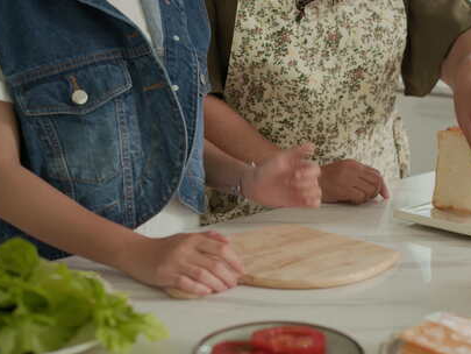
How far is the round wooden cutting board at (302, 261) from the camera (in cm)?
100.6
